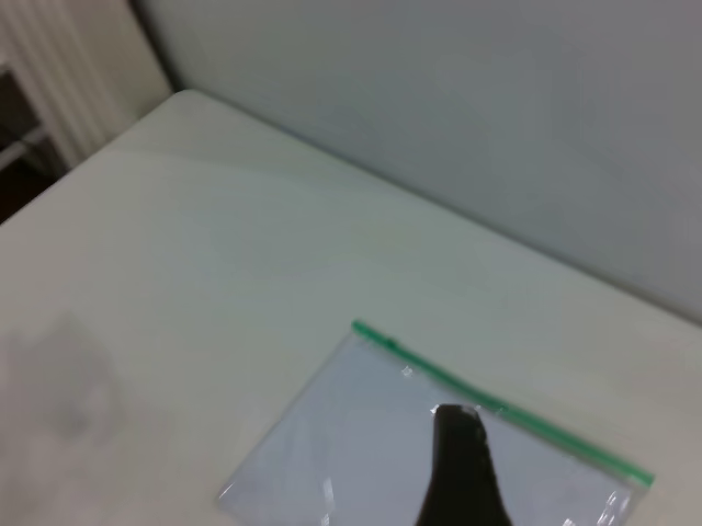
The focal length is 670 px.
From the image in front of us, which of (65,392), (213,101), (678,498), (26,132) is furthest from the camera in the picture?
(26,132)

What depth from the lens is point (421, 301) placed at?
723mm

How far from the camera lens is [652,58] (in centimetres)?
47.5

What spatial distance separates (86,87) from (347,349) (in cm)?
54.8

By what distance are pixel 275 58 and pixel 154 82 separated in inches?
11.45

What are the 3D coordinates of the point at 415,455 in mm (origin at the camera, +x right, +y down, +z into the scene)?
(65, 174, 624)

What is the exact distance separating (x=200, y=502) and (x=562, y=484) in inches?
12.96

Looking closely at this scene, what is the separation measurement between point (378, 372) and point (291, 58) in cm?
37.4

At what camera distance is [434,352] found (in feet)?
2.245

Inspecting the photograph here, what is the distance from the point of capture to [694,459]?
58.3 cm

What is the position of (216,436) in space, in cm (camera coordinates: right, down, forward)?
(-12.8, 16.7, 66.6)

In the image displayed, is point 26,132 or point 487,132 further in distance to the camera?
point 26,132

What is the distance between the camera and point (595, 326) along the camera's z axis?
67.5cm

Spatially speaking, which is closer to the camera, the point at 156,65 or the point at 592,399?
the point at 592,399

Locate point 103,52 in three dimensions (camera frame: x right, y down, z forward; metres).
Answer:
(-0.328, -0.295, 0.916)

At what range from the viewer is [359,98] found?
0.746 meters

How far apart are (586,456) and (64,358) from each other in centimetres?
55.1

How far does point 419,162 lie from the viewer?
767 millimetres

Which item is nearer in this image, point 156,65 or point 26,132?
point 156,65

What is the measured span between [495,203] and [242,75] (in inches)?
14.89

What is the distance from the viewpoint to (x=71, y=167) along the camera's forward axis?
1.046 metres

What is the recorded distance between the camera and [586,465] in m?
0.595

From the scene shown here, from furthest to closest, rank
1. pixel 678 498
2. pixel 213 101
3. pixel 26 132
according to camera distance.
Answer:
pixel 26 132, pixel 213 101, pixel 678 498
